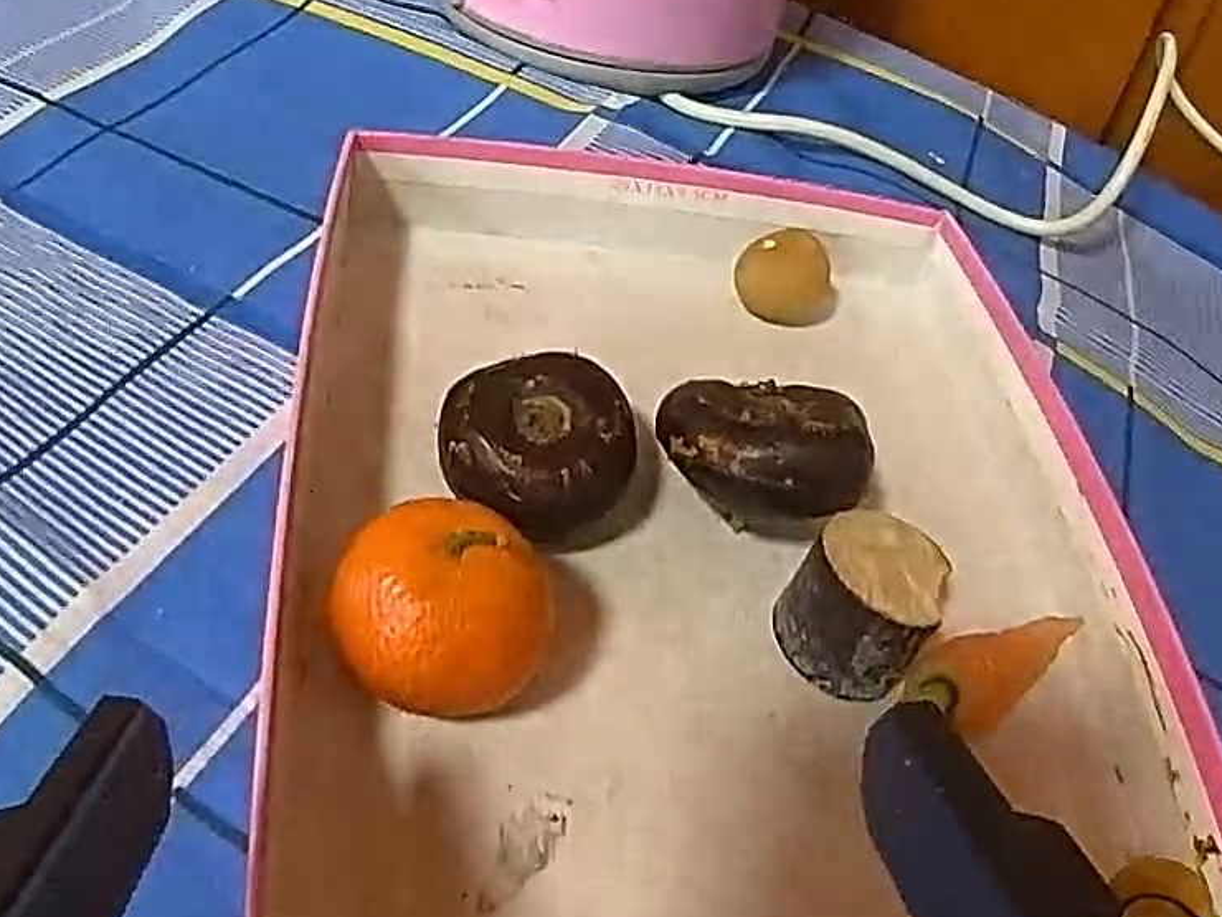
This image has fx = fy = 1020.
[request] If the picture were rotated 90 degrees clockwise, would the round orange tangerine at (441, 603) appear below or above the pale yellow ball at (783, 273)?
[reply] above
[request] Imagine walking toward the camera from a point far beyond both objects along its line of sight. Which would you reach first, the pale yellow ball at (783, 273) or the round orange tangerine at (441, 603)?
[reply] the pale yellow ball
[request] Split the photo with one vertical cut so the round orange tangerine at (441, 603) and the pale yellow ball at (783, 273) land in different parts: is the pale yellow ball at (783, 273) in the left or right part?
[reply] right
